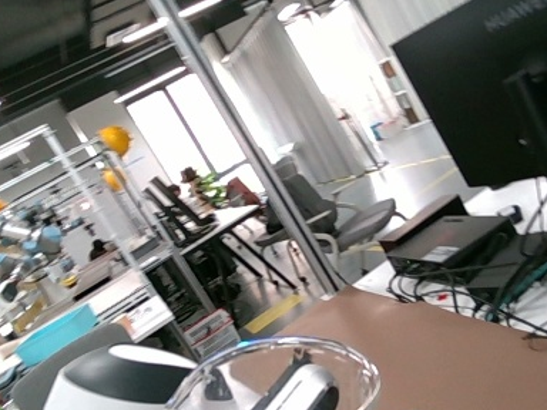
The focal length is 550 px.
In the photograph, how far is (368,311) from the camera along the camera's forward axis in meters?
1.122

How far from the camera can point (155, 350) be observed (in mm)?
316

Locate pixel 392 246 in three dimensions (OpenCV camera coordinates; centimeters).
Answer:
(28.7, 10.1, 130.3)

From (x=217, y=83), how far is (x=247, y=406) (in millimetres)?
1176

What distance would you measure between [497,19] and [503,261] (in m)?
0.408

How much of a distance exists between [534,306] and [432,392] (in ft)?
0.720

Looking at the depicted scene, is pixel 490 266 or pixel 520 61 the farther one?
pixel 490 266

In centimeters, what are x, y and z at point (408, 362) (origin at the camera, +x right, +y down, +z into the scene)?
(21.5, 25.1, 85.0)

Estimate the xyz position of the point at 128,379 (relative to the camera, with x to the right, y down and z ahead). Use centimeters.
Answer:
(-7.0, 8.6, 27.2)

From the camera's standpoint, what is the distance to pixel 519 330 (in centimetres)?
75.8

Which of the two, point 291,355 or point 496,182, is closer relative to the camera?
point 291,355

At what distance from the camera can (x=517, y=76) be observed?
0.759 m

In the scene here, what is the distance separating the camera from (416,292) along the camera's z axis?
105.8 centimetres

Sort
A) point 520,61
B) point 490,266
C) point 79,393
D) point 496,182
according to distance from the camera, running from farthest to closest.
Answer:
point 496,182 > point 490,266 > point 520,61 > point 79,393

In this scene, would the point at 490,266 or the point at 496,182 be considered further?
the point at 496,182

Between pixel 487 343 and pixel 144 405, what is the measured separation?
648 millimetres

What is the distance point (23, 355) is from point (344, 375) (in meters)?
2.558

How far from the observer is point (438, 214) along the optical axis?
4.349 feet

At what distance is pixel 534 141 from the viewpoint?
782 millimetres

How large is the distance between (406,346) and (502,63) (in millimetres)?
481

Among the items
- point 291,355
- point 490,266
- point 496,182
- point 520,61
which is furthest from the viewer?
point 496,182

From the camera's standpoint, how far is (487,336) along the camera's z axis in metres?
0.792

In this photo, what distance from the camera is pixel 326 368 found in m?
0.162
